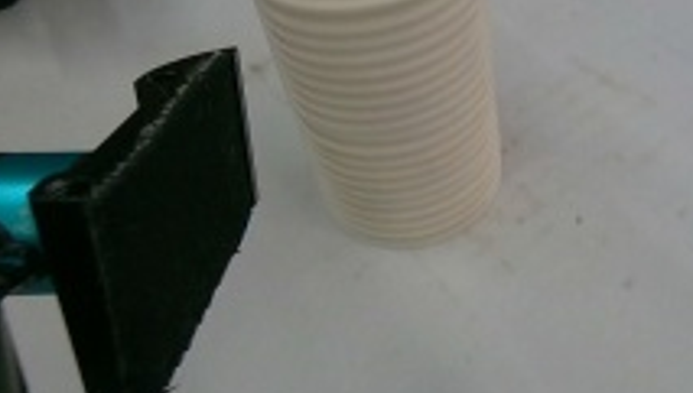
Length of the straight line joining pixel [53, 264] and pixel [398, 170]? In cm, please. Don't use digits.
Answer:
seventeen centimetres
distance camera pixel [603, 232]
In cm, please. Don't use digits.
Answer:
twenty-five centimetres
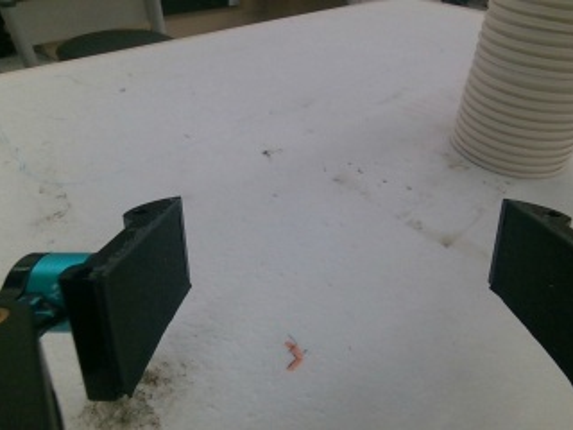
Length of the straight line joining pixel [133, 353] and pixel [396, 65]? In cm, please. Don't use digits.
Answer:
thirty-eight centimetres
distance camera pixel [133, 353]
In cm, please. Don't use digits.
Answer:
eight centimetres
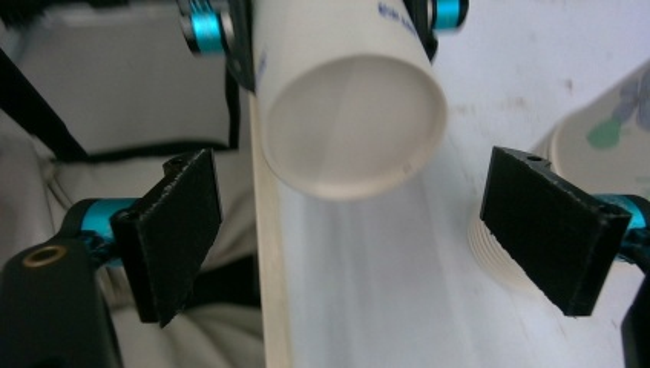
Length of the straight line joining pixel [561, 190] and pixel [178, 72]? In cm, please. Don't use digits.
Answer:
one hundred twenty-one centimetres
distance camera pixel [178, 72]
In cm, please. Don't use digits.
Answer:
one hundred ten centimetres
